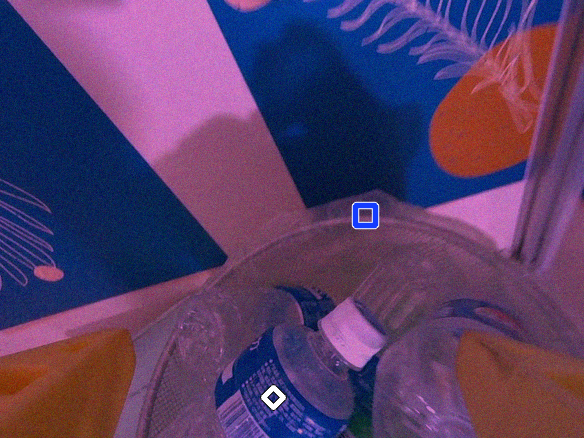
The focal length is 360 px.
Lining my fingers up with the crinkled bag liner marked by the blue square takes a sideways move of 5.3cm to the right.
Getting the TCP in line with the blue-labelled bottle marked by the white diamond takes 0.9cm to the left and 7.6cm down.
